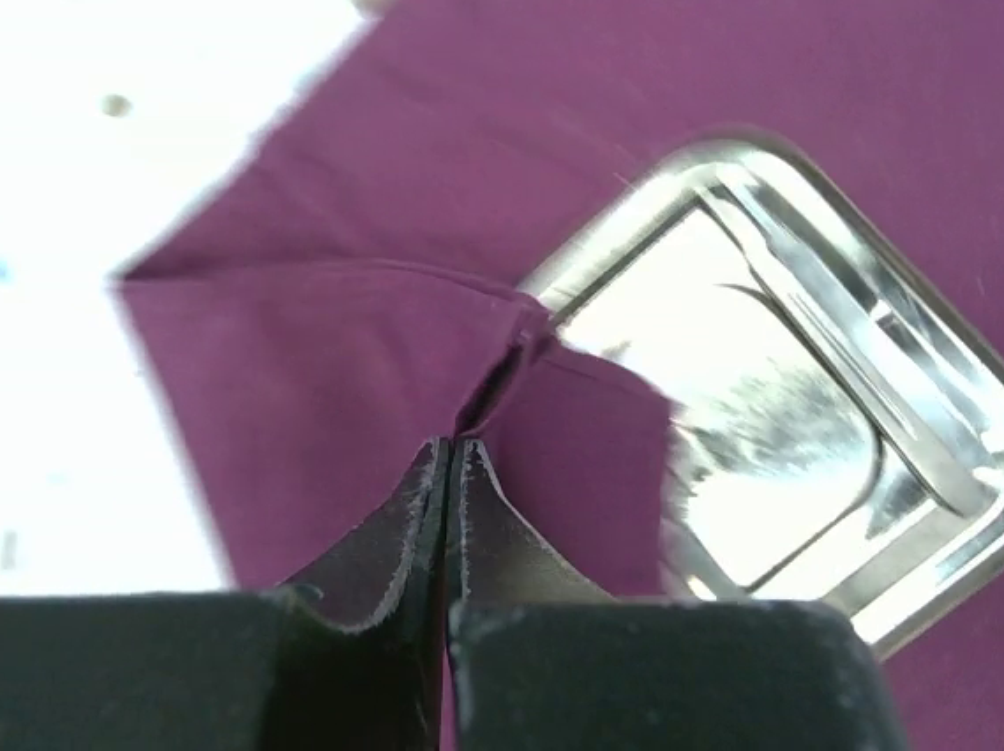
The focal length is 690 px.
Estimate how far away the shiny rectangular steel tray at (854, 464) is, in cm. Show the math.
Physical size ~ 17.8 cm
Edges: (613, 207), (948, 609)
Size in pixels = sqrt((948 - 613)**2 + (609 - 207)**2) = 523 px
Depth = focal length * physical size / size in pixels = 690 * 17.8 / 523 = 23.5 cm
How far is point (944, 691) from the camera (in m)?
0.228
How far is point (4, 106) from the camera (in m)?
0.300
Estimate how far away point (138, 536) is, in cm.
27.8
